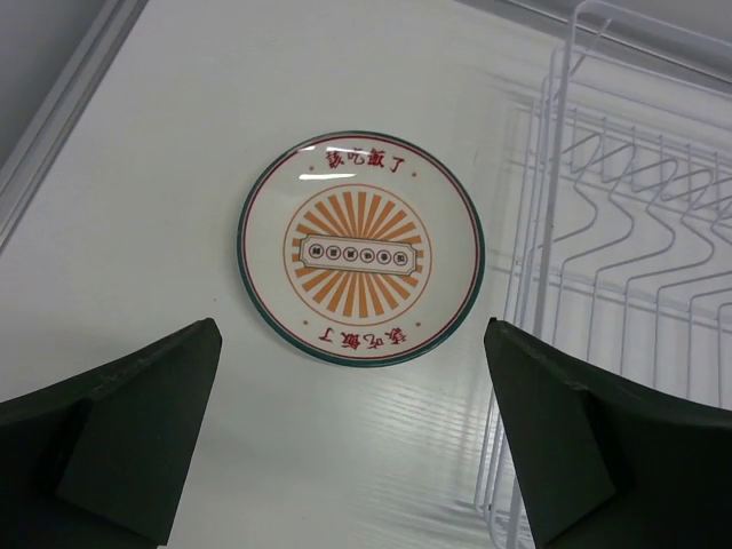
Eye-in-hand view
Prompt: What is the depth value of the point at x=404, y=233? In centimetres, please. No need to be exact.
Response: 38

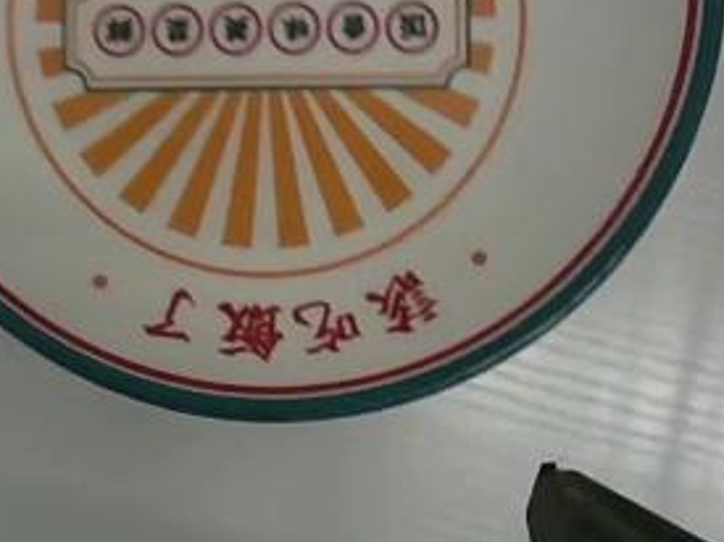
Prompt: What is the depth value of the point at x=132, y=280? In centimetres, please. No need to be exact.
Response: 24

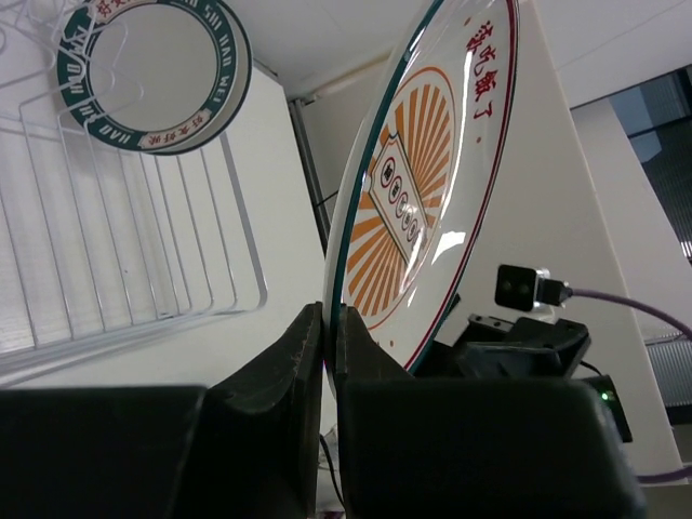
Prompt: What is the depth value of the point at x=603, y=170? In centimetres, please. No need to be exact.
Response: 161

